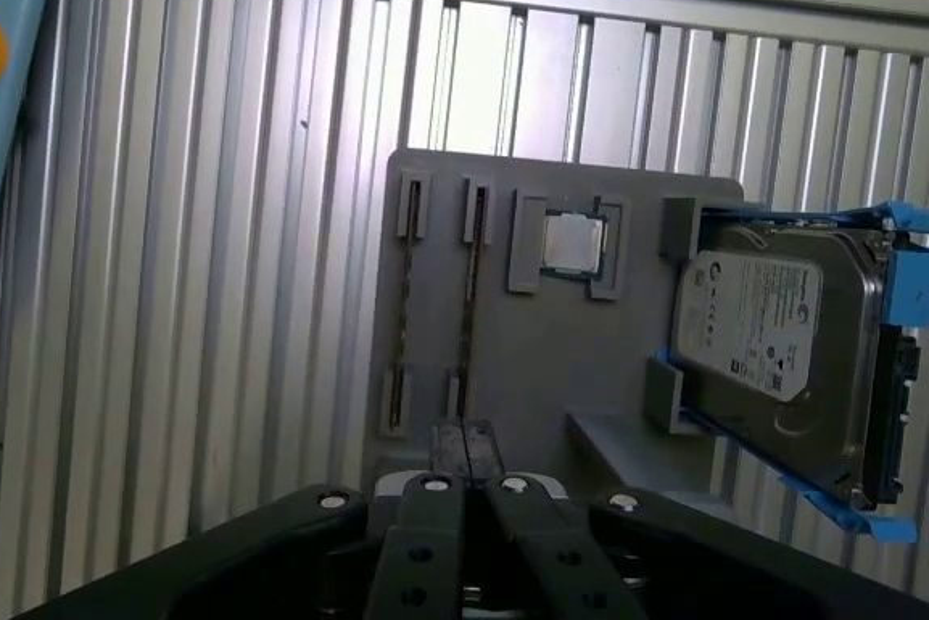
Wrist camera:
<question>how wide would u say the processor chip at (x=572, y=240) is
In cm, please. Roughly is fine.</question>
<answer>3 centimeters.</answer>
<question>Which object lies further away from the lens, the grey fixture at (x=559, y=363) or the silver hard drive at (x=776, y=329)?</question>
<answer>The grey fixture.</answer>
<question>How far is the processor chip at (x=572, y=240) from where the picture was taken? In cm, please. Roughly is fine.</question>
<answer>36 centimeters.</answer>
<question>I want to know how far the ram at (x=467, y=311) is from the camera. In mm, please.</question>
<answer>361 millimeters.</answer>
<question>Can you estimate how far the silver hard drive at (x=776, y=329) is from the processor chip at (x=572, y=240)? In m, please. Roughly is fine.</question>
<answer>0.12 meters.</answer>
